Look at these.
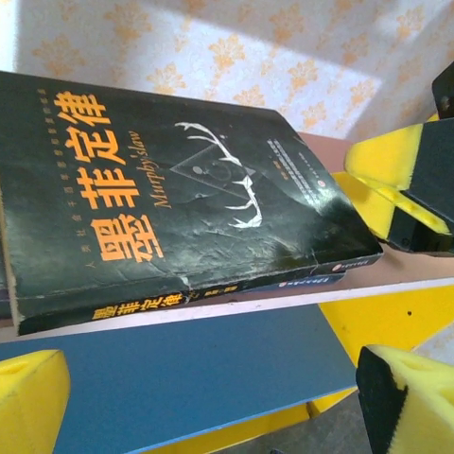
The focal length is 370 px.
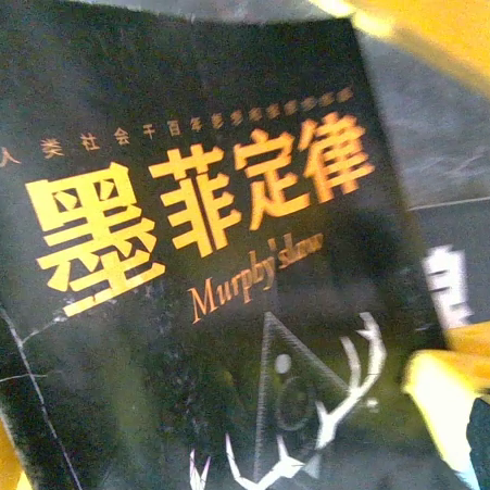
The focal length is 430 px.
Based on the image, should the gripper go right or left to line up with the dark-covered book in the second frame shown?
left
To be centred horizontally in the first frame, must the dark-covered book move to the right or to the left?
right
